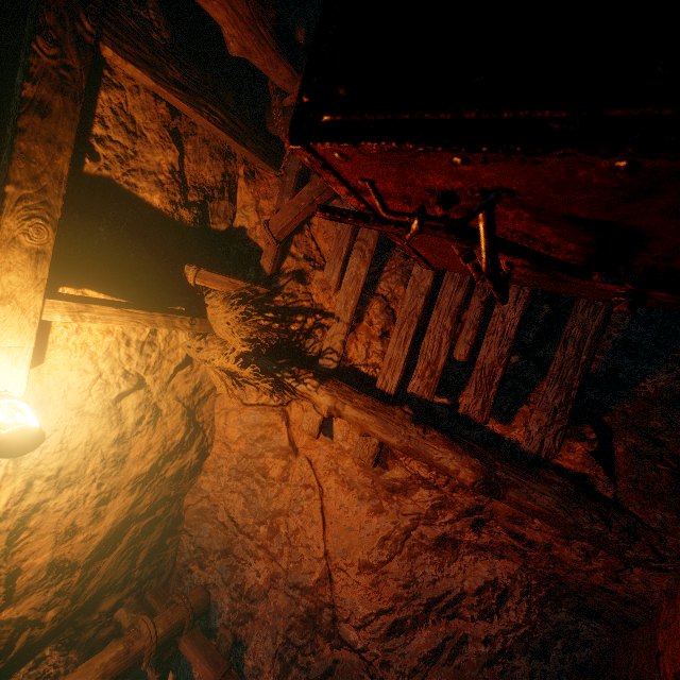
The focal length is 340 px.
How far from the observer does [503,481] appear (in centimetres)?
249

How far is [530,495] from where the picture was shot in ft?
7.89

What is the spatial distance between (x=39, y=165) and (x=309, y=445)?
11.3 ft

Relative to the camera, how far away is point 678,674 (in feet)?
5.68

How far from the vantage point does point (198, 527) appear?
4898 mm

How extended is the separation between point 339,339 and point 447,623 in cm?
302

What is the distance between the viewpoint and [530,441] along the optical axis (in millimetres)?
2701

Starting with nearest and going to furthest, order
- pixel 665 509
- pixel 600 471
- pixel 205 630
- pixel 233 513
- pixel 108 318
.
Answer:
pixel 665 509
pixel 600 471
pixel 108 318
pixel 233 513
pixel 205 630

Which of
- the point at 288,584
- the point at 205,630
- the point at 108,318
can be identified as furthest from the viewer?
the point at 205,630

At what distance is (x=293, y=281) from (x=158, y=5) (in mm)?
2447

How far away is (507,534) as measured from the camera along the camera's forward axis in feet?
9.60

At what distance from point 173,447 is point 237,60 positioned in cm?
430

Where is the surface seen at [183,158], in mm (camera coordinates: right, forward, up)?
(-1468, 3186, 1697)

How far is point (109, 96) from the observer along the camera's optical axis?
2664 millimetres

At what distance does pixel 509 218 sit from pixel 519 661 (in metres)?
4.12

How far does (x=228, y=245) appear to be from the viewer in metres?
3.96

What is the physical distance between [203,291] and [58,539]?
9.12ft

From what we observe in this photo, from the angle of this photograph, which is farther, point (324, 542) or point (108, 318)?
point (324, 542)

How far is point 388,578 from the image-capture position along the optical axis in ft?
11.6

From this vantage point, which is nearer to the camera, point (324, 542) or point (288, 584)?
point (324, 542)

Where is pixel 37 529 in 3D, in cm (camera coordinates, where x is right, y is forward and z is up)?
(-277, 312, -174)

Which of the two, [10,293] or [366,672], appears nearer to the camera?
[10,293]

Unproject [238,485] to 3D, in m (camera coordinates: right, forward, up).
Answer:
(-1.35, 4.54, -1.93)
